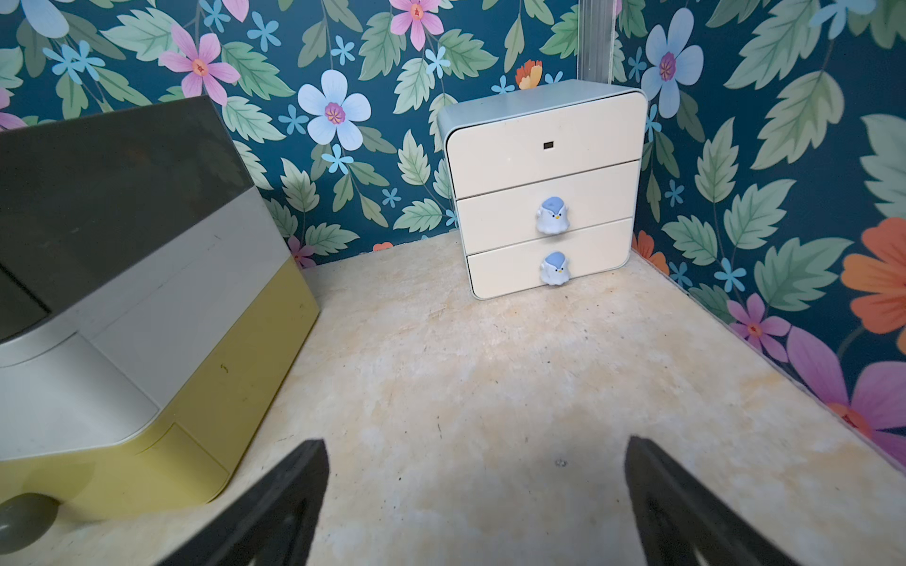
Prompt: Measure the sideways offset of the yellow bottom tier at (171, 468) from the jaws.
(A) right: 0.193 metres
(B) left: 0.193 metres
Response: (B)

Prompt: Report the yellow bottom tier at (171, 468)'s offset above or below the gripper's aim line in the end effector's frame.
(A) down: 0.108 metres
(B) up: 0.108 metres
Response: (A)

Prompt: Distance the end effector must still advance to draw level with the yellow bottom tier at (171, 468)?
(A) 0.249 metres
(B) 0.035 metres
(C) 0.129 metres
(D) 0.067 metres
Response: (D)

